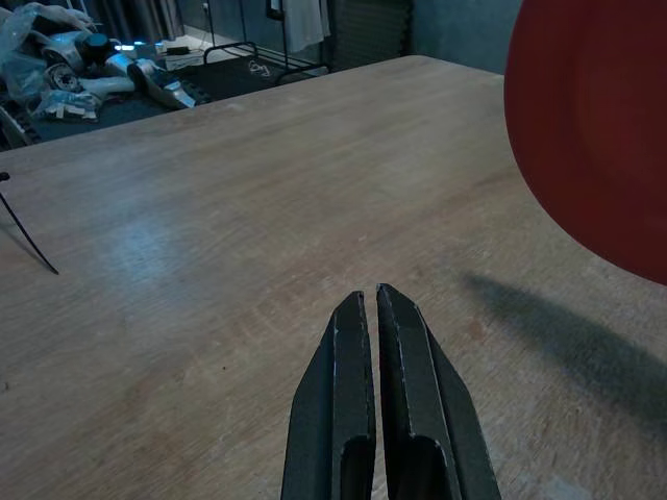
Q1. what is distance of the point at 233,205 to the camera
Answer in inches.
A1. roughly 15.8 in

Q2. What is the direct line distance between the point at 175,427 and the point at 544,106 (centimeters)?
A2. roughly 26.4 cm

